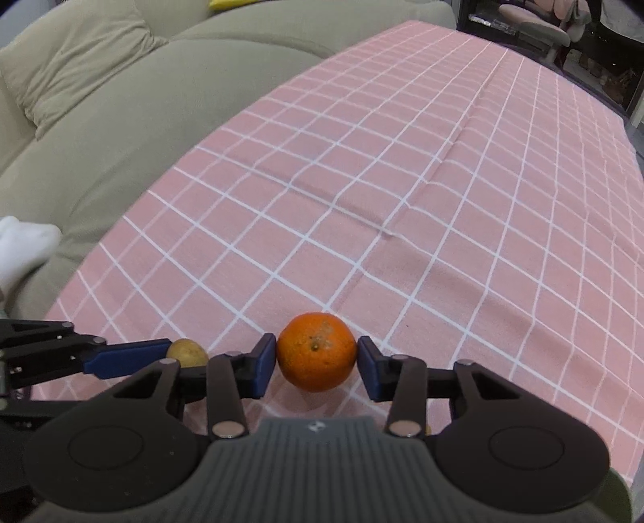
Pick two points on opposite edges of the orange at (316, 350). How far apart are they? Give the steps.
True size ≈ 3.9 cm
Edges: (316, 312), (316, 392)
Apparent size = 392 - 312 = 80 px
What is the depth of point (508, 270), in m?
0.207
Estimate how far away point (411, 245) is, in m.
0.222
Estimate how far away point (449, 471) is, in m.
0.040
